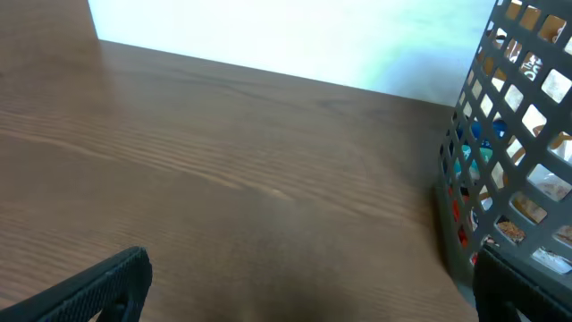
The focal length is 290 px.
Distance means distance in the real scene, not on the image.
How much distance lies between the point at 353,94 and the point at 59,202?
1.609 feet

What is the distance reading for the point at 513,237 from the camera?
0.668 feet

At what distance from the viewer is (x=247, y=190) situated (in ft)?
1.104

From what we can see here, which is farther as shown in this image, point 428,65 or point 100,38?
point 100,38

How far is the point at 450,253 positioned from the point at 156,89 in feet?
1.610

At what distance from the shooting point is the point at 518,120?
0.640ft

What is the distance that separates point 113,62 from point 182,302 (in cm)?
52.4

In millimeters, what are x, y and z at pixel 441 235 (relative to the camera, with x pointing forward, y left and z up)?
(314, -166, -81)

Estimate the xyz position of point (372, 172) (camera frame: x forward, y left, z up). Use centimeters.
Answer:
(38.8, -11.2, -1.4)

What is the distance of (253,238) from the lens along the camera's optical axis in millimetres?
285

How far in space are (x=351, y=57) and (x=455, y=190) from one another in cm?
36.9

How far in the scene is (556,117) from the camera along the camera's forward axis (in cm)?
16.1

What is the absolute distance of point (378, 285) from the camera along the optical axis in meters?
0.261

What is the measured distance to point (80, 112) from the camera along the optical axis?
1.385 feet

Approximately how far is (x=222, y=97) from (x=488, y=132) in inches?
15.62

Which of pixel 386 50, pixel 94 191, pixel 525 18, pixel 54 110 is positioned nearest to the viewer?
pixel 525 18

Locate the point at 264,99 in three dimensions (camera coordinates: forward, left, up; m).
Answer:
(0.514, 0.041, 0.109)

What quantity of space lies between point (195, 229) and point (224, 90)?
309 mm

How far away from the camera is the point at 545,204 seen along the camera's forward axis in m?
0.171

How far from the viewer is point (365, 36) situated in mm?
542

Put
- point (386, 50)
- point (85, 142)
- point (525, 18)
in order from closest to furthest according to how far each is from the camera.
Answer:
point (525, 18) < point (85, 142) < point (386, 50)

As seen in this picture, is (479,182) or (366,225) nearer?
(479,182)

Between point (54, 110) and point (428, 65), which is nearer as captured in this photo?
point (54, 110)
